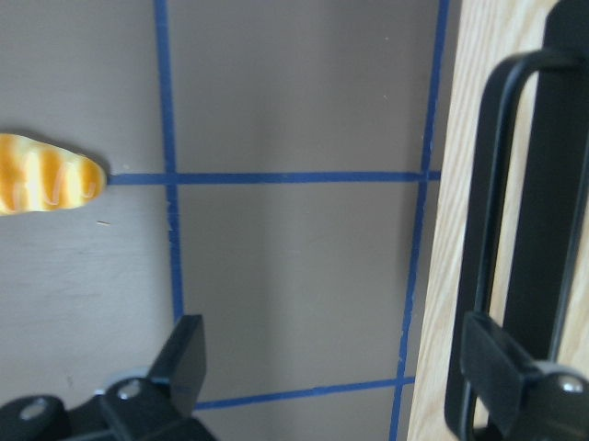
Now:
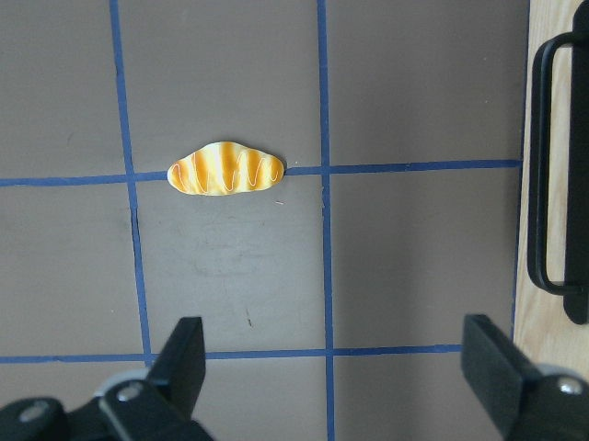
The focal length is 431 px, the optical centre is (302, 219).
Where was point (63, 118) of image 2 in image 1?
out of view
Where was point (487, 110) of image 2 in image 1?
[385, 108]
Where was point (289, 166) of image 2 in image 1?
[116, 172]
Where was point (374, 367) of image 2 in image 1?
[240, 419]
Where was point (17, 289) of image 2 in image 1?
out of view
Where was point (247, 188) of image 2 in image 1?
[43, 207]
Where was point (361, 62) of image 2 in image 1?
[220, 28]
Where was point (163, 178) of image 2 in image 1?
out of view
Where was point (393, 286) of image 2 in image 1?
[264, 325]
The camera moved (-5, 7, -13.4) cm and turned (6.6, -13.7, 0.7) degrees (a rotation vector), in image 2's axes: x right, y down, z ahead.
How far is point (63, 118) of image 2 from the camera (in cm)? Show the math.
Match in image 1: out of view, so can't triangulate
Estimated depth ~ 51.8 cm
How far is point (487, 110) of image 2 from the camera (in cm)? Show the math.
Match in image 1: (385, 108)
Lens distortion: small
Corrected for the turn = (385, 108) rotated by (-6.6, 13.7, -0.7) degrees = (495, 152)
Disparity in y = 152 - 110 = 42 px
Pixels from centre = 152 - 219 = -67 px
Depth = (focal length * move down - pixels from centre * move ahead) / disparity = (431 * 7 - (-67) * (-13.4)) / 42 = (3017 - 897.8) / 42 = 2119.2 / 42 = 50.5 cm
